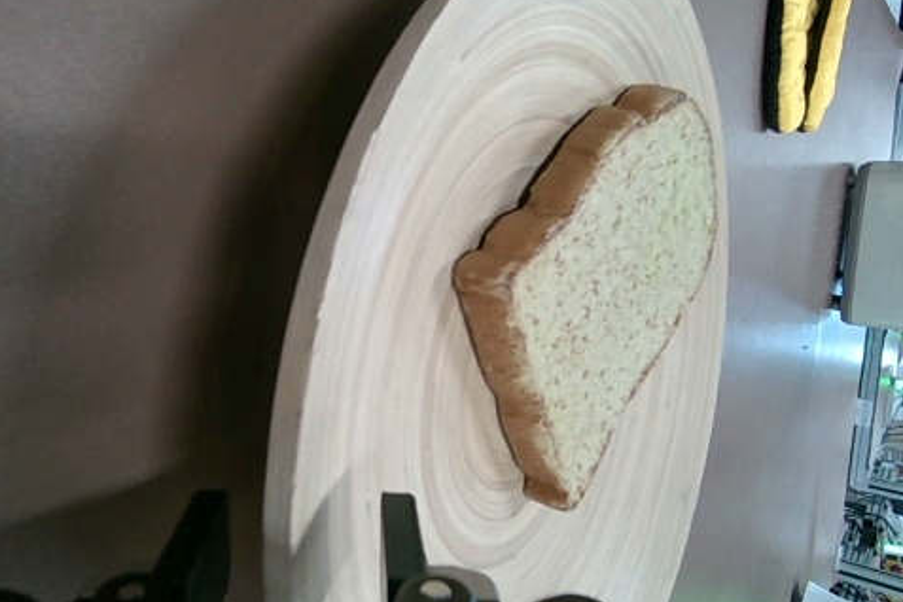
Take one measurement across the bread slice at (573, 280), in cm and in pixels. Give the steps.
Physical size ≈ 13.5 cm
Opposite edges: (498, 418), (678, 93)
Size in the image = √((678 - 498)² + (418 - 93)²) = 372 px
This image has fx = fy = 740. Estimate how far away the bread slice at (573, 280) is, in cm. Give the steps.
Distance from the camera = focal length × physical size / size in the image = 740 × 13.5 / 372 = 26.9 cm
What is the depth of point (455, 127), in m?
0.195
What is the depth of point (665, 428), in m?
0.341
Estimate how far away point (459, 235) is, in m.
0.218
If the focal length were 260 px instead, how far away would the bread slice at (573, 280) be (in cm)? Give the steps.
Distance from the camera = focal length × physical size / size in the image = 260 × 13.5 / 372 = 9.4 cm
